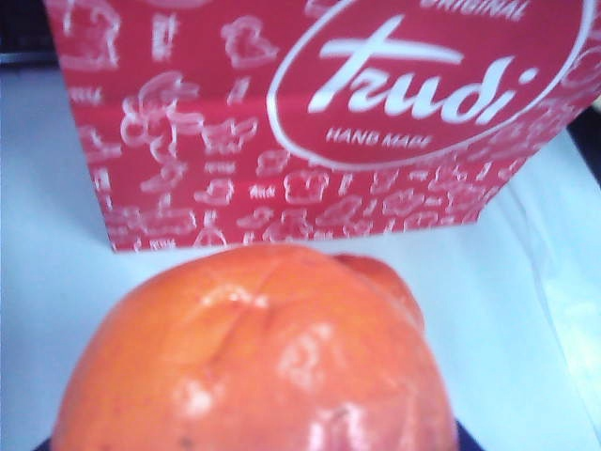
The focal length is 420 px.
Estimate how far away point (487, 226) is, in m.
0.33
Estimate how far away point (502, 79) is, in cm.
17.0
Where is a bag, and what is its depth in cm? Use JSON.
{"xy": [240, 121], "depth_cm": 16.4}
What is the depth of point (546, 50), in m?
0.16
